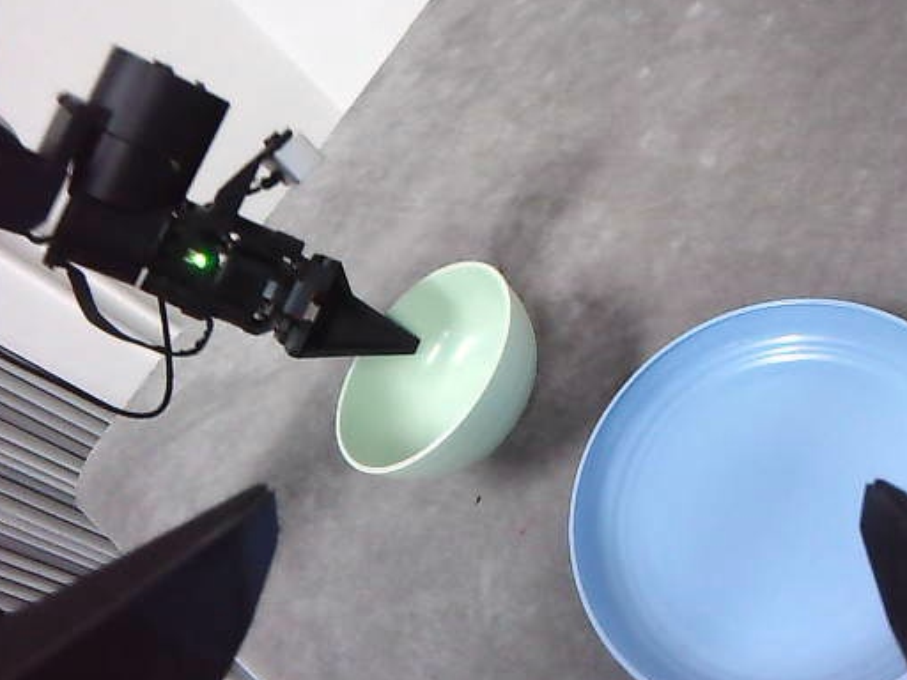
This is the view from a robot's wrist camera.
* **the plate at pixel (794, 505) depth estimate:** 367 mm
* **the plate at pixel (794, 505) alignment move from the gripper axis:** right: 103 mm and down: 142 mm
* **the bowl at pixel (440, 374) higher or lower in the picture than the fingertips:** higher
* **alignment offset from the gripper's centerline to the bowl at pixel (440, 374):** left: 83 mm and down: 150 mm
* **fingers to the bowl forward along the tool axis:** 363 mm
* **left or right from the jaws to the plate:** right
